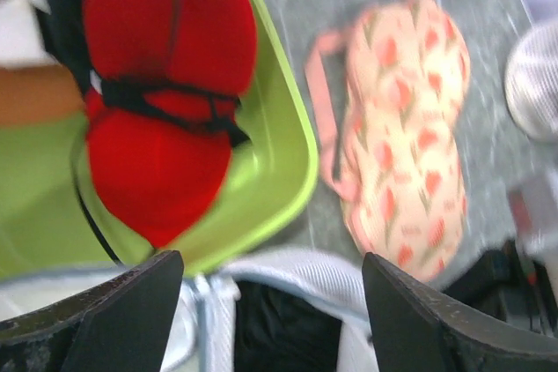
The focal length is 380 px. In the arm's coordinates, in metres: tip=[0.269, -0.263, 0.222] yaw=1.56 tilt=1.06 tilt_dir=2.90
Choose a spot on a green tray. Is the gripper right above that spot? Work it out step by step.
Green tray: at (1, 226)
Spot straight below the gripper: (206, 259)
Gap right in the image: about -0.148 m
Gap up in the image: about 0.023 m
Image right, in the arm's axes = (cos(yaw), sin(yaw)) = (cos(1.56), sin(1.56)) = (0.011, 1.000)
Image up, in the arm's axes = (-sin(yaw), cos(yaw)) = (-1.000, 0.011)
Move = gap right * image right + gap up * image up = -0.148 * (0.011, 1.000) + 0.023 * (-1.000, 0.011) = (-0.025, -0.148) m
New position = tip + move = (0.269, -0.263) + (-0.025, -0.148) = (0.244, -0.411) m
Distance to move = sqrt((-0.025)^2 + (-0.148)^2) = 0.150 m
Lined up (within 0.02 m)? 0.150 >= 0.02, so no
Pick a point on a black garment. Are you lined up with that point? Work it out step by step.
Black garment: at (286, 343)
Spot straight below the gripper: (206, 259)
Gap right in the image: about 0.081 m
Gap up in the image: about -0.072 m
Image right, in the arm's axes = (cos(yaw), sin(yaw)) = (cos(1.56), sin(1.56)) = (0.011, 1.000)
Image up, in the arm's axes = (-sin(yaw), cos(yaw)) = (-1.000, 0.011)
Move = gap right * image right + gap up * image up = 0.081 * (0.011, 1.000) + (-0.072) * (-1.000, 0.011) = (0.073, 0.080) m
New position = tip + move = (0.269, -0.263) + (0.073, 0.080) = (0.342, -0.183) m
Distance to move = sqrt(0.073^2 + 0.080^2) = 0.108 m
Lined up (within 0.02 m)? 0.108 >= 0.02, so no
